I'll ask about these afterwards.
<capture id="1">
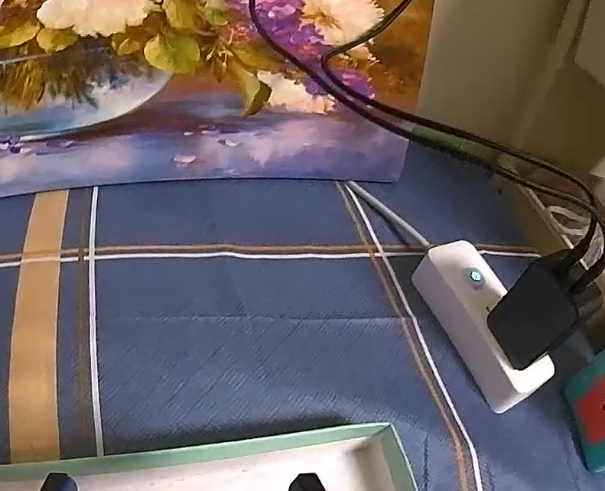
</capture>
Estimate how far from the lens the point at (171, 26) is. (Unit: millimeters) 280 mm
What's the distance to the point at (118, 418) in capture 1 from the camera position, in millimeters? 201 mm
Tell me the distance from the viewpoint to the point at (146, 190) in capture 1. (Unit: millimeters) 328 mm
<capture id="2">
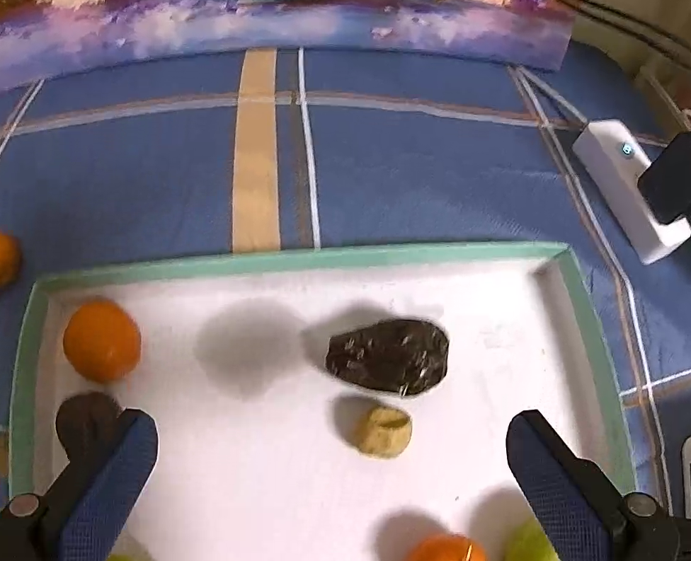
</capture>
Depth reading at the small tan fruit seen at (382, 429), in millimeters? 174 mm
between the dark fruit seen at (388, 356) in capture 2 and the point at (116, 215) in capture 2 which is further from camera The point at (116, 215) in capture 2
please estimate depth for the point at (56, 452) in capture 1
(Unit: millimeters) 182 mm
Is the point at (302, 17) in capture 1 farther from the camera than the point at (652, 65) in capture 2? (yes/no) No
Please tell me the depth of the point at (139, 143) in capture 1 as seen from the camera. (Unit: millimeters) 316 mm
